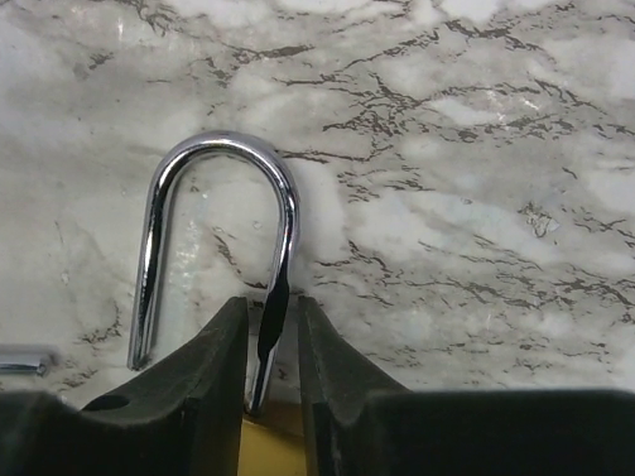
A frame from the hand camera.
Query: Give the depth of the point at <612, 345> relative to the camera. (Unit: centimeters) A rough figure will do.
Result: 15
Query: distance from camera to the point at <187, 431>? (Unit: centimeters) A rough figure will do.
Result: 6
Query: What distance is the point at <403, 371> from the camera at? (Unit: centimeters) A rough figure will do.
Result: 16
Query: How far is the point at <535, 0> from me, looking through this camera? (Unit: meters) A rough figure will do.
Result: 0.13
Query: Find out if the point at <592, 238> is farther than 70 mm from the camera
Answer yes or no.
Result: Yes.
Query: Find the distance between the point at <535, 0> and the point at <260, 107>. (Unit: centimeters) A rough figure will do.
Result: 8
